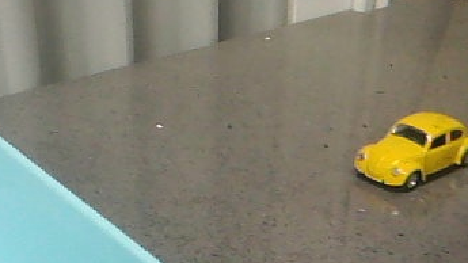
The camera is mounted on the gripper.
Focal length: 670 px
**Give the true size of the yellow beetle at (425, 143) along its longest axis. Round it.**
9 centimetres.

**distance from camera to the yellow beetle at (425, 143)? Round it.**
51 centimetres.

